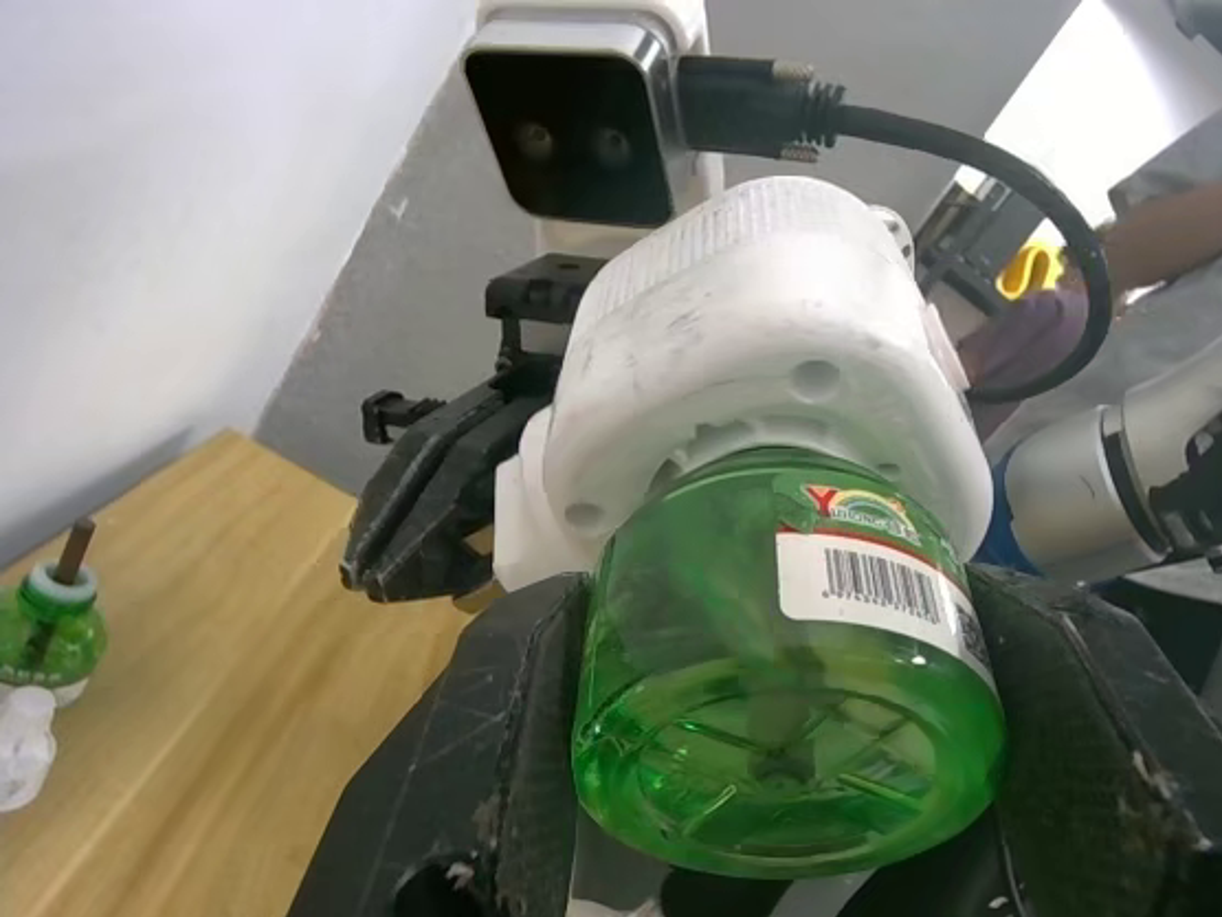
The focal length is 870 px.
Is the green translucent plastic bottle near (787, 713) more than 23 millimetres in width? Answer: yes
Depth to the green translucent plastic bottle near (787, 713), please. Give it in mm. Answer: 77 millimetres
